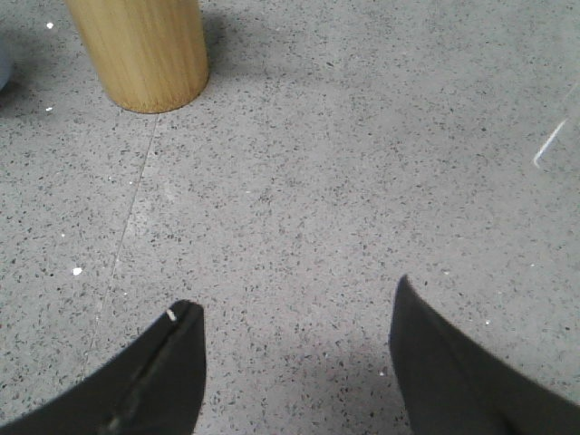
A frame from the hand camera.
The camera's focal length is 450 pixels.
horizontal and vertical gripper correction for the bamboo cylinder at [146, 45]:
0.091m left, then 0.067m up
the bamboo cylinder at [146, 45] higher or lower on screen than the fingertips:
higher
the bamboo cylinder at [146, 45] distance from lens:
0.276m
